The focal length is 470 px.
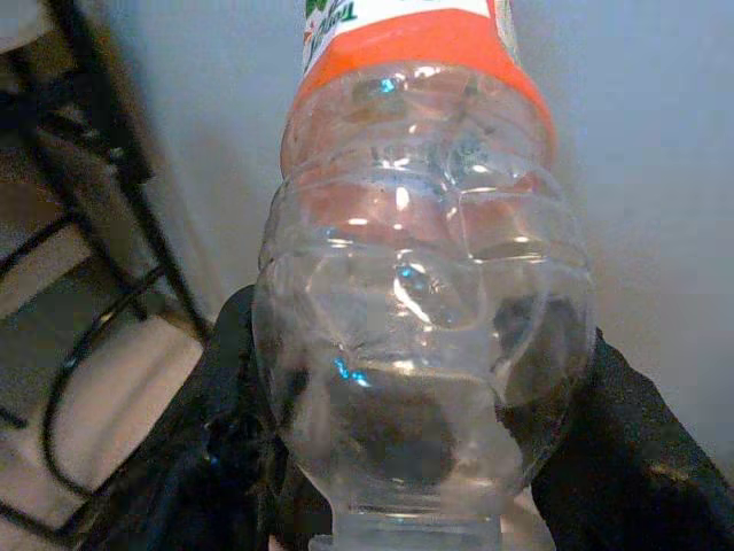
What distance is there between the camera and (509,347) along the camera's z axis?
6.7 centimetres

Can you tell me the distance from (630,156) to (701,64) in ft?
0.18

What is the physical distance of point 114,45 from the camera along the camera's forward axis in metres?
0.46

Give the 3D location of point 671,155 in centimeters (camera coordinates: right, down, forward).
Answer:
(16.4, -6.2, 24.7)

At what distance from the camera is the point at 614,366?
7.1cm

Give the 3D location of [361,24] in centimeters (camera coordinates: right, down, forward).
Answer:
(-0.1, -5.5, 10.2)

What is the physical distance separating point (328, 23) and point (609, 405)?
0.10 metres

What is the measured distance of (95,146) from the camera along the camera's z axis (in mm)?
499

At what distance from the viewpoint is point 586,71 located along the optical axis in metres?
0.24

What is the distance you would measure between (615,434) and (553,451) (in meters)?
0.01

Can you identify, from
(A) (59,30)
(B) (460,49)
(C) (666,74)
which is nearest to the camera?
(B) (460,49)

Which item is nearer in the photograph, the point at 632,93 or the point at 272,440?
the point at 272,440

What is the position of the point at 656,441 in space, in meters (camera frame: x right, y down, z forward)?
(0.038, 0.022, 0.061)

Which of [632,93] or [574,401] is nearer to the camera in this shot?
[574,401]

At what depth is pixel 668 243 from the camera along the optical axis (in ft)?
0.93

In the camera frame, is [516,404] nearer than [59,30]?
Yes

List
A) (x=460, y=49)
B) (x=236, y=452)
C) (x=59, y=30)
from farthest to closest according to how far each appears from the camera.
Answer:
(x=59, y=30)
(x=460, y=49)
(x=236, y=452)

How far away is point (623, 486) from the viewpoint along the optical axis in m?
0.06

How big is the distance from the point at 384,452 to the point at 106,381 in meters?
0.92

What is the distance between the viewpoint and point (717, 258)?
0.27 m

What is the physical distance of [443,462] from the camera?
6.7cm

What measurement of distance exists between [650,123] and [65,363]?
70.7 cm
